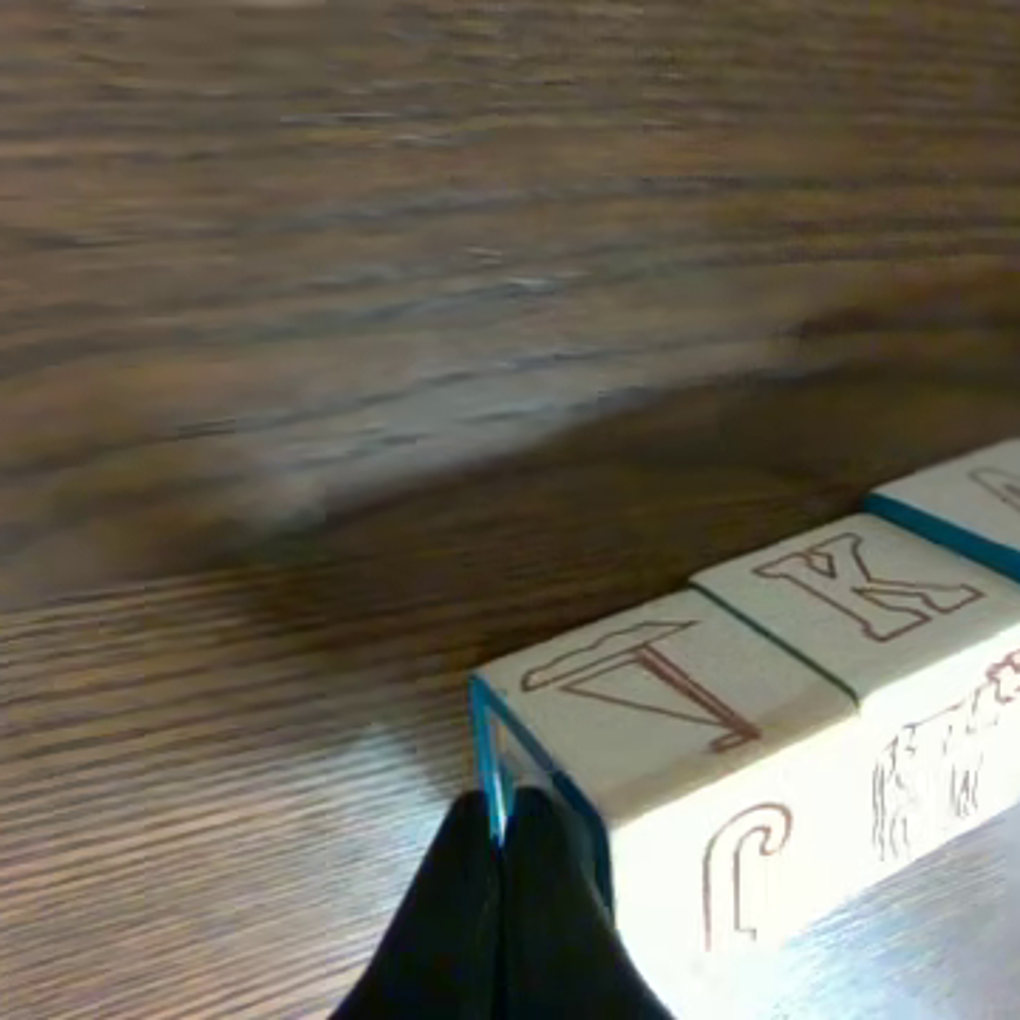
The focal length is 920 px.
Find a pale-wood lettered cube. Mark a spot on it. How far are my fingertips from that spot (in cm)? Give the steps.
Where the fingertips would meet: pixel (502, 838), depth ≈ 9.5 cm
Pale-wood lettered cube: pixel (908, 621), depth ≈ 10.2 cm
Ahead = object depth - fingertip depth = 10.2 - 9.5 = 0.7 cm
Right of the fingertips ≈ 4.5 cm
Down from the fingertips ≈ -2.1 cm
Straight-line distance = √(ahead² + right² + down²) = √(0.7² + 4.5² + (-2.1)²) = 5.0 cm
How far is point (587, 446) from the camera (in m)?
0.10
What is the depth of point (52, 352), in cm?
7.6
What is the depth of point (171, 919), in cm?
10.0
